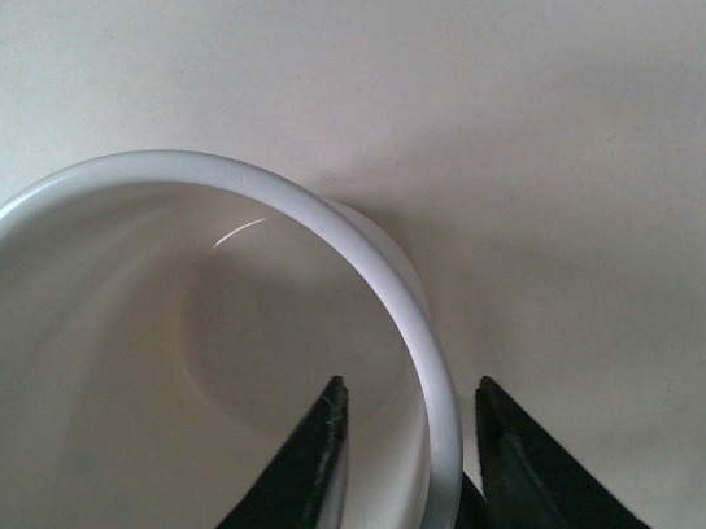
Camera distance of the spot at pixel <583, 183> in cm? Answer in a sentence.
The distance from the camera to the spot at pixel <583, 183> comes out to 15.6 centimetres.
Distance from the spot at pixel <305, 16> to the spot at pixel <540, 5> in cm? Answer in a sentence.
The segment joining the spot at pixel <540, 5> and the spot at pixel <305, 16> has a length of 7.2 centimetres.
Compute the depth of the spot at pixel <305, 385> in camera coordinates. Measure in cm. Answer in a sentence.
From where the picture was taken, the spot at pixel <305, 385> is about 16.8 centimetres away.
What's the depth of the spot at pixel <540, 5> in this frame in cm? Answer in a sentence.
Relative to the camera, the spot at pixel <540, 5> sits at a depth of 15.4 centimetres.
Compare the depth of the spot at pixel <21, 11> and the spot at pixel <702, 195>. Which is farther? Answer in a sentence.
Between the spot at pixel <21, 11> and the spot at pixel <702, 195>, the one lying at greater depth is the spot at pixel <21, 11>.
Where along the depth axis is the spot at pixel <602, 127>, counting from the camera in cm? Answer in a sentence.
Judging by eye, the spot at pixel <602, 127> is 15.4 centimetres from the camera.
How much distance separates the camera from the spot at pixel <305, 16> in cm? Answer in a sentence.
Judging by eye, the spot at pixel <305, 16> is 16.4 centimetres from the camera.
